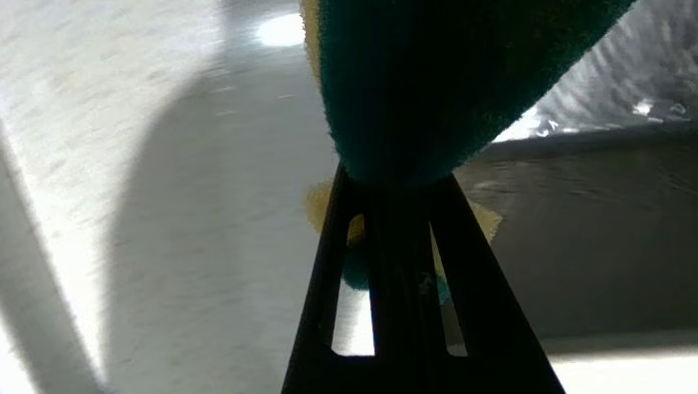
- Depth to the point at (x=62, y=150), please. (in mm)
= 267
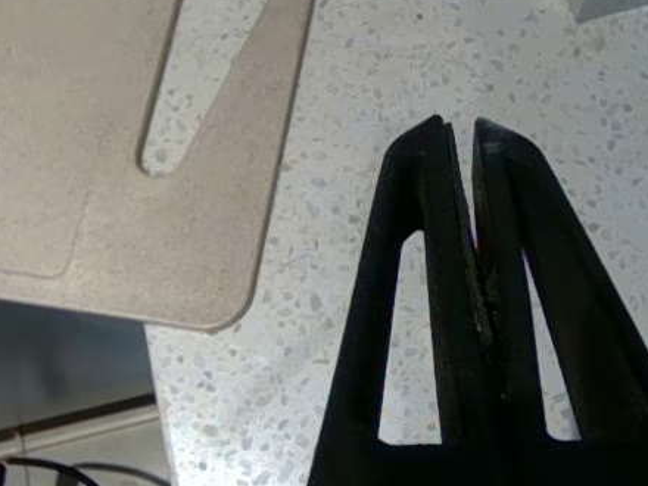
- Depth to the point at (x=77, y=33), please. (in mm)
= 352
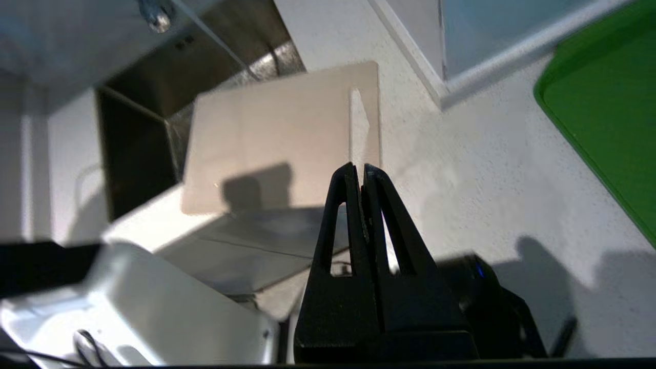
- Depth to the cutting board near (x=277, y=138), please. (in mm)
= 601
